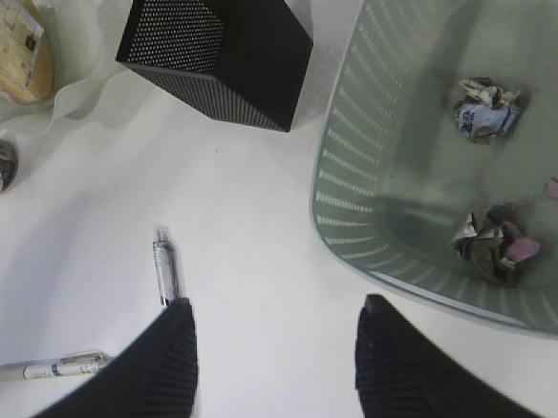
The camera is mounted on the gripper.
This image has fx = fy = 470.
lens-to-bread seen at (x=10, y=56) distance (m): 0.404
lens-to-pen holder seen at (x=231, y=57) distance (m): 0.258
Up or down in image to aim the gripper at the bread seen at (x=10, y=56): up
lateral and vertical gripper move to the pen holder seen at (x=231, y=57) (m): left: 0.019, then up: 0.043
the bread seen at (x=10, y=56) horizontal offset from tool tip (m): left: 0.217
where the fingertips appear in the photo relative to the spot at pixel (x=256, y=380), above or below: above
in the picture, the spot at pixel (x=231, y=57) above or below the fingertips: above
